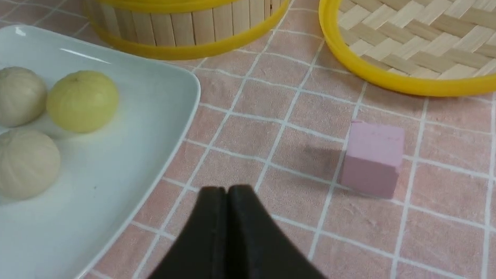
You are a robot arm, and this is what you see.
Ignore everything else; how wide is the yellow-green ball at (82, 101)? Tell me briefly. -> Measured across, the yellow-green ball at (82, 101) comes to 2.1 in.
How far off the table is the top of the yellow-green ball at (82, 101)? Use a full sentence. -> The top of the yellow-green ball at (82, 101) is 1.9 in above the table.
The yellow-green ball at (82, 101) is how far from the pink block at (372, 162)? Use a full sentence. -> Taking depth into account, the pink block at (372, 162) and the yellow-green ball at (82, 101) are 8.2 in apart.
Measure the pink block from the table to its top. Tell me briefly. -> The pink block rises 1.4 in from the table.
